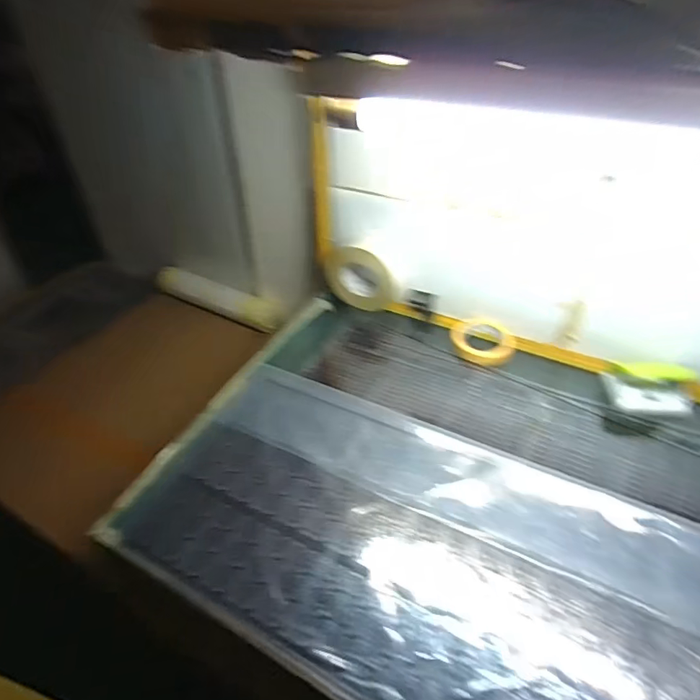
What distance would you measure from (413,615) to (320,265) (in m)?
0.651

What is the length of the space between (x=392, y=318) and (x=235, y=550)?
0.550 metres

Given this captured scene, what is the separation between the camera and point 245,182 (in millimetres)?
1105

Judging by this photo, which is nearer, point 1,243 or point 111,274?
point 111,274

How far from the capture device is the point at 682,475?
2.282ft

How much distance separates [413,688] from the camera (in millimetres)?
509

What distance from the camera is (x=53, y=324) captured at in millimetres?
1225

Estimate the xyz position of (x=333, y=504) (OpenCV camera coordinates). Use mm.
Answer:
(-24, 208, 652)

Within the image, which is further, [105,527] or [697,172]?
[697,172]

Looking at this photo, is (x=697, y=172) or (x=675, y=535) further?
(x=697, y=172)

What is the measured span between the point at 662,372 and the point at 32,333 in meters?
1.394

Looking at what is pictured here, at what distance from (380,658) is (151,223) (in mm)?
1411

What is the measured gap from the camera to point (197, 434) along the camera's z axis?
0.738 meters

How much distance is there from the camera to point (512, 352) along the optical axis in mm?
879

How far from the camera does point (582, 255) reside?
1155 mm

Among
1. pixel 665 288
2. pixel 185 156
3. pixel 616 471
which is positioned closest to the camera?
pixel 616 471

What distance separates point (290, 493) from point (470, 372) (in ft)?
1.219

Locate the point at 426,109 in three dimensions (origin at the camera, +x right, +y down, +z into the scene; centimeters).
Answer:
(19.4, -61.3, 118.6)

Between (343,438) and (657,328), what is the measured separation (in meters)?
0.755

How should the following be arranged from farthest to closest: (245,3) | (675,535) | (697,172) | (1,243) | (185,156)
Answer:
(1,243) → (185,156) → (697,172) → (675,535) → (245,3)

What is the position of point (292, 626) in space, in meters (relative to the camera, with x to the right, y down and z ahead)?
(-0.066, 0.310, 0.548)

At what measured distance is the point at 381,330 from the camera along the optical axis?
0.975m

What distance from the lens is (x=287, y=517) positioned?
0.638 metres
